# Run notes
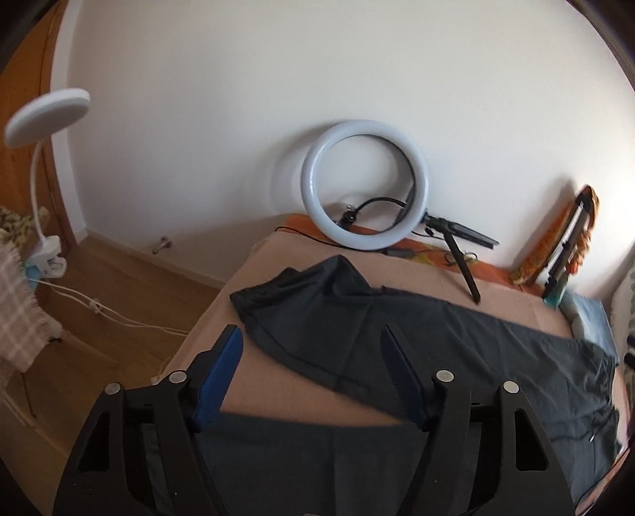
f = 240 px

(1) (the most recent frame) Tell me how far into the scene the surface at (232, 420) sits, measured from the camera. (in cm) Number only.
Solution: 19.8
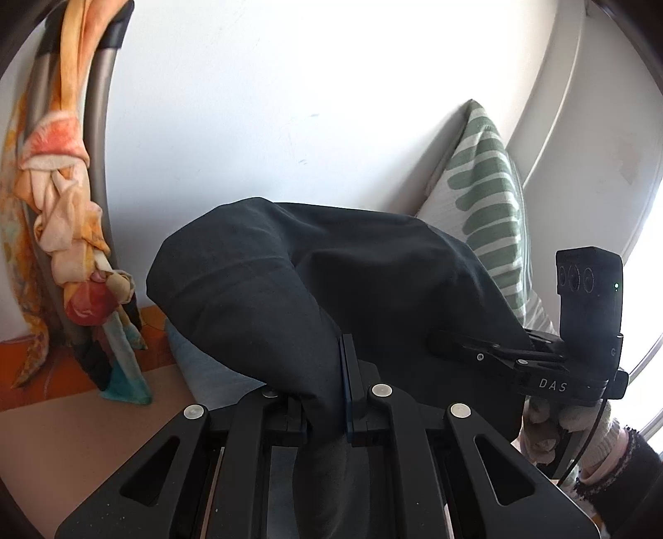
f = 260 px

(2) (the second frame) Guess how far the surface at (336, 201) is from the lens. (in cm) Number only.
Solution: 34.6
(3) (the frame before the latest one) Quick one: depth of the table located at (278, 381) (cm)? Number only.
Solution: 24.8
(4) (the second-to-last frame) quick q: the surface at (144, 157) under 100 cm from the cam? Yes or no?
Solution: yes
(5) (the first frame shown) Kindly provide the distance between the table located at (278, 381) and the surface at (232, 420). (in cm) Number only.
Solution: 7.0
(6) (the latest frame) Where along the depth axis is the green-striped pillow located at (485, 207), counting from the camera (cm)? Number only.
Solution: 41.1
